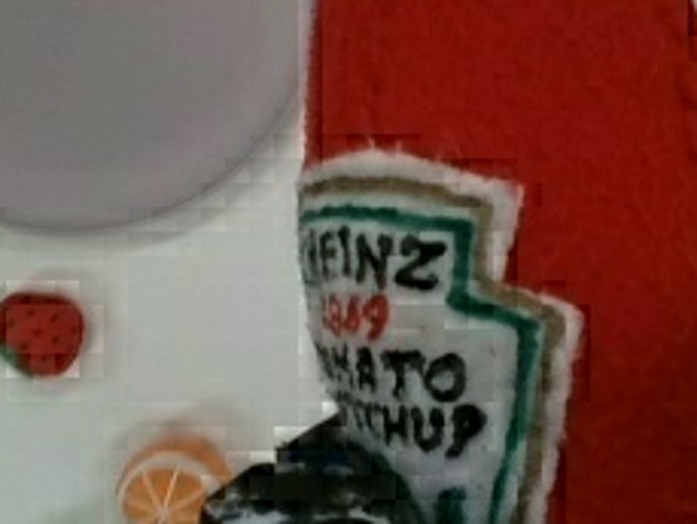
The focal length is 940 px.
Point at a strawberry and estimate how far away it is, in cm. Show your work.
Position in the image: (38, 321)
Edge pixels: (36, 293), (36, 376)
Apparent span = 376 - 293 = 83 px
Actual span ≈ 3.6 cm
Depth = focal length · actual span / apparent span = 940 · 3.6 / 83 = 40.8 cm
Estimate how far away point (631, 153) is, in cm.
12.7
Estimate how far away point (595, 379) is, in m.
0.13
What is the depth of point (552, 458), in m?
0.13
